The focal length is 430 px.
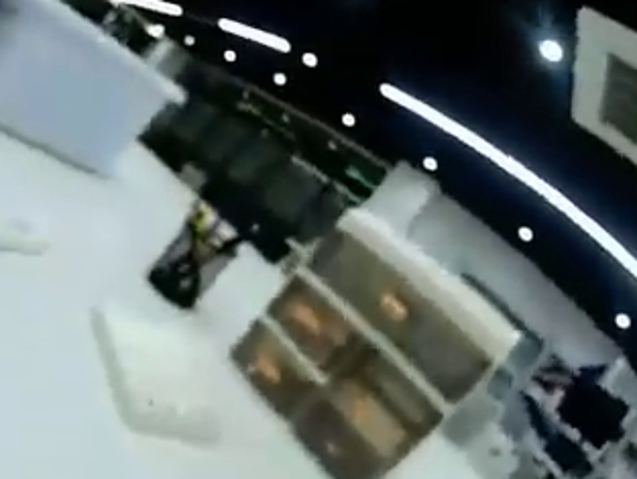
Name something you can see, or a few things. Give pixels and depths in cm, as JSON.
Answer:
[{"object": "box", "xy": [58, 74], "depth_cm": 60.9}, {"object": "pen holder", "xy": [176, 274], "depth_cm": 52.5}, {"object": "white case", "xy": [149, 380], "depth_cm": 30.4}]

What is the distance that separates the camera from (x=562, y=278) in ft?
15.782

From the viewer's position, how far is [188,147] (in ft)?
19.277

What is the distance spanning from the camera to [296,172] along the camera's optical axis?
583.3cm

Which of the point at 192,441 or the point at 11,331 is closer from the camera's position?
the point at 11,331

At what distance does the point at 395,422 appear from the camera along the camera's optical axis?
390 millimetres

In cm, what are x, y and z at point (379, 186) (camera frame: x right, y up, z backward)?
(83.4, 73.2, -584.5)

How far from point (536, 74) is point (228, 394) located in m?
3.081

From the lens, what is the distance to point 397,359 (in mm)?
407

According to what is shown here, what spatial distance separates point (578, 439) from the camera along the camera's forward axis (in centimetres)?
243.4

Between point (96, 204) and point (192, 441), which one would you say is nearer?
point (192, 441)

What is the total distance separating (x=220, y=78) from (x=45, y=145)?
5.716 meters

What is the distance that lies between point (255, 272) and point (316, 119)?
17.231ft

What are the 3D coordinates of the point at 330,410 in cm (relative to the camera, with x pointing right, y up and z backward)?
(1.5, -17.4, -41.8)

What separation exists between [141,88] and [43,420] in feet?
2.273

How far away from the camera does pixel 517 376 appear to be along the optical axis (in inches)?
174.76

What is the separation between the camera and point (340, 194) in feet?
19.031

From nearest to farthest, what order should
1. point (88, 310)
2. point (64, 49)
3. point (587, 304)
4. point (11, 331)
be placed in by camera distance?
1. point (11, 331)
2. point (88, 310)
3. point (64, 49)
4. point (587, 304)
